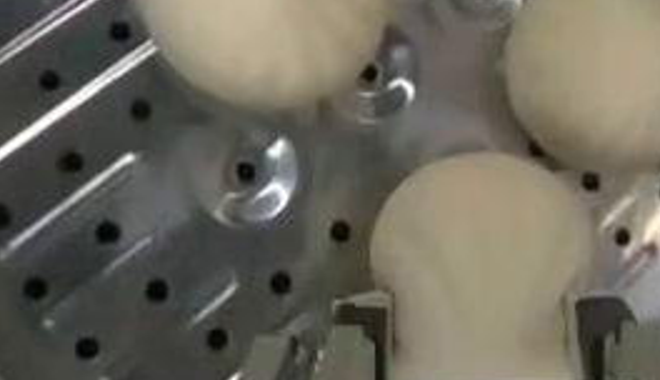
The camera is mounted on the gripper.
Estimate how far from the lens the surface at (153,281) is. I need it in mm. A rough figure will do.

260 mm.

How far off is the surface at (336,188) from the surface at (138,371) (mm)? A rough figure will do.

80 mm.

How far is the surface at (138,371) from me, looking through this camera (mm)? A rough figure will do.

257 mm.

How far does the surface at (336,188) lie from the point of view of this shot (mm)? A rough figure will do.

268 mm.

Compute the depth of the surface at (228,211) in camera coordinates. I need it in mm. A rough figure will do.

263 mm.

Please give distance of the surface at (168,118) from the surface at (103,356). I need it in mm. A rough figure will do.

72 mm.

What is the depth value of the surface at (168,118) (mm)? A rough figure will do.

261 mm.

distance from the surface at (228,211) to the surface at (153,281) (mm)? A rough figure will do.

30 mm.

